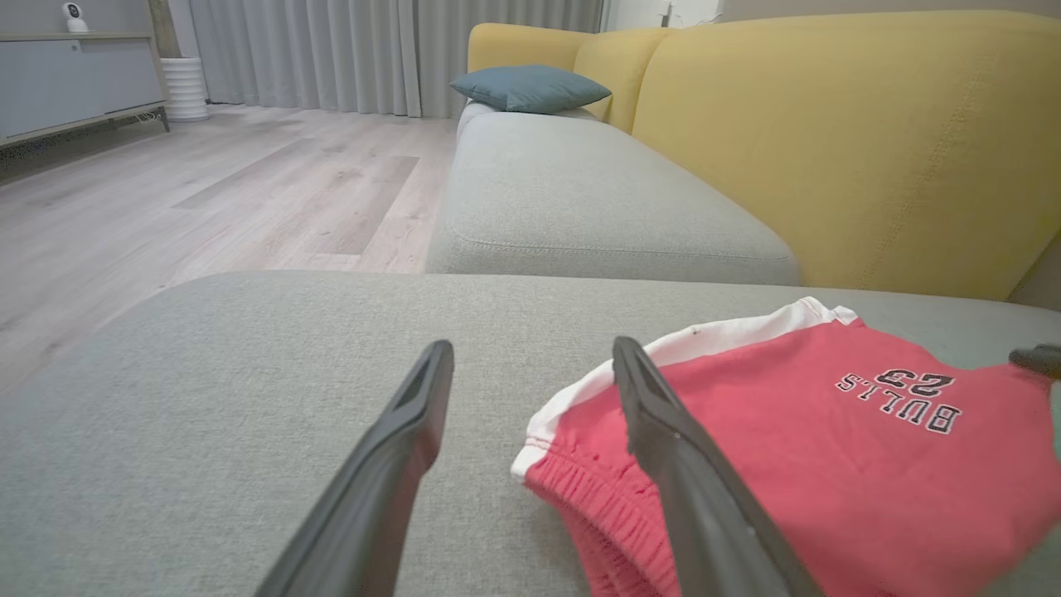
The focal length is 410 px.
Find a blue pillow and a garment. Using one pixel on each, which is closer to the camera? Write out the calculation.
Blue pillow: at (535, 88), depth ≈ 147.1 cm
Garment: at (885, 446), depth ≈ 19.6 cm
Depths: 19.6 < 147.1
Answer: garment
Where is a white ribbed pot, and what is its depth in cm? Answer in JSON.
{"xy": [182, 69], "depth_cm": 235.1}
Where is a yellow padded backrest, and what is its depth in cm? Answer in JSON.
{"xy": [867, 123], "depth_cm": 54.8}
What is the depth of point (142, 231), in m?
1.187
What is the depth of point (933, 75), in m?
0.468
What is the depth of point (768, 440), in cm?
19.2
